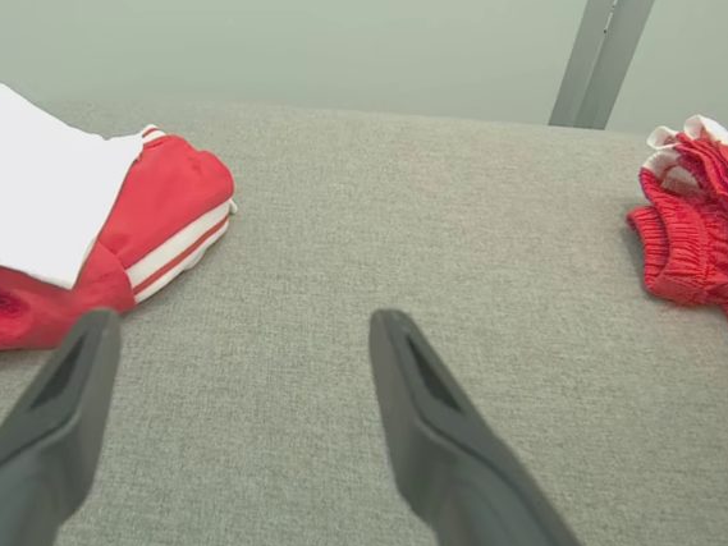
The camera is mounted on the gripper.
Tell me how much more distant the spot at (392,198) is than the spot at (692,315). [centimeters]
5.8 centimetres, approximately.
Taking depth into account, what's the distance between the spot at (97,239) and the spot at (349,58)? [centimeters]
They're about 61.2 centimetres apart.
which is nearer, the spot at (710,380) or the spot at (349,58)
Looks like the spot at (710,380).
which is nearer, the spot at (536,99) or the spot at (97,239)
Pretty sure it's the spot at (97,239).
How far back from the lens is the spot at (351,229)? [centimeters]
It's roughly 34.9 centimetres from the lens.
